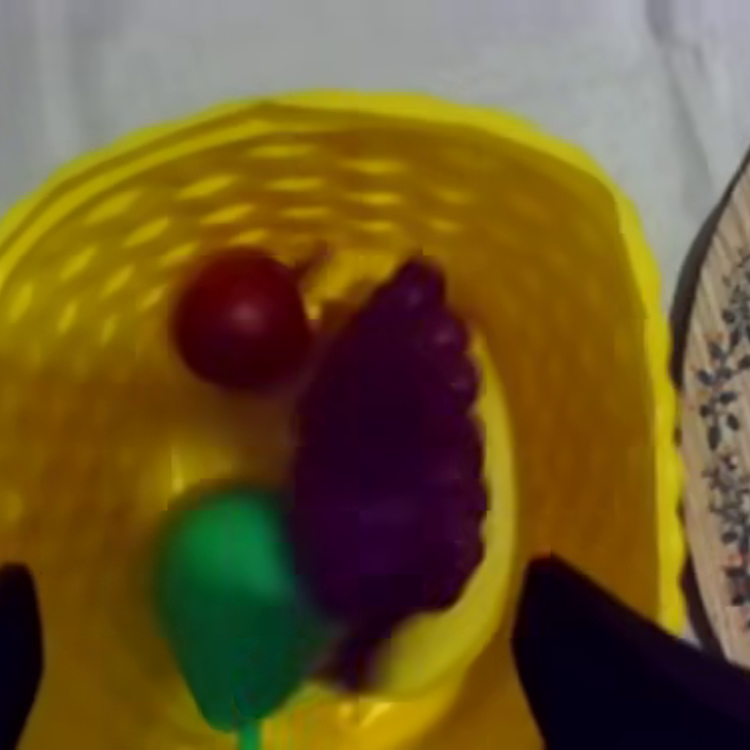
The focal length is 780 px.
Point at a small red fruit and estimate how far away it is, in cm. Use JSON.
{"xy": [242, 320], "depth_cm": 25.8}
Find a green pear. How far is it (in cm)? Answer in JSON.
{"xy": [228, 601], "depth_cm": 24.0}
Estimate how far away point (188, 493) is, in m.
0.285
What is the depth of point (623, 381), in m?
0.190
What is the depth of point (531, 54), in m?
0.286
